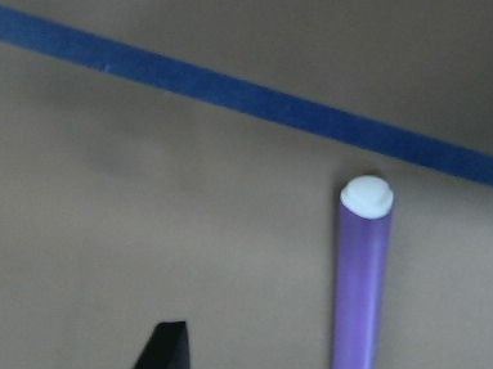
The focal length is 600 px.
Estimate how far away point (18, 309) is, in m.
0.204
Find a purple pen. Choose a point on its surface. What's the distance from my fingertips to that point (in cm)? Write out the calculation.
Where the fingertips would meet: at (368, 329), depth ≈ 16.0 cm
Purple pen: at (366, 208), depth ≈ 17.3 cm
Forward = object depth − fingertip depth = 17.3 − 16.0 = 1.3 cm
Right of the fingertips ≈ 0.0 cm
Down from the fingertips ≈ -3.0 cm
Total distance = √(forward² + right² + down²) = √(1.3² + 0.0² + (-3.0)²) = 3.3 cm
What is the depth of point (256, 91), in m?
0.163
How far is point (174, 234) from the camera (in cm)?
18.8
